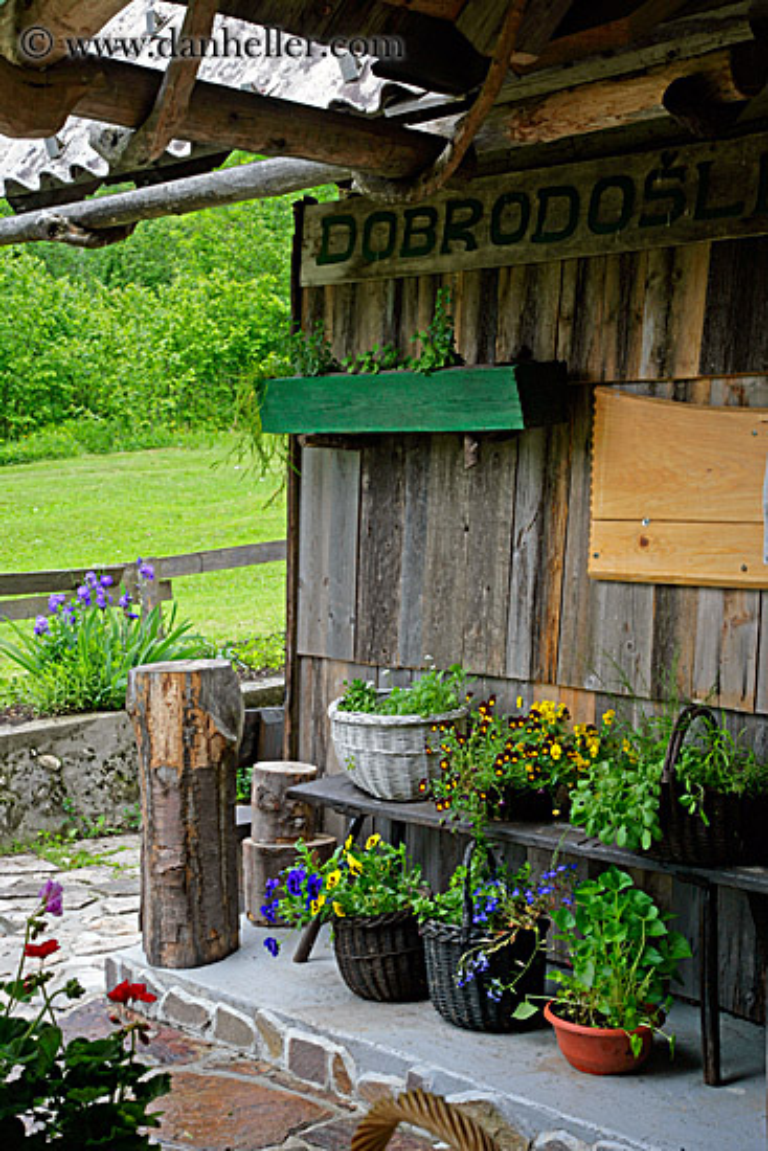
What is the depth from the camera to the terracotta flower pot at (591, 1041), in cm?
379.5
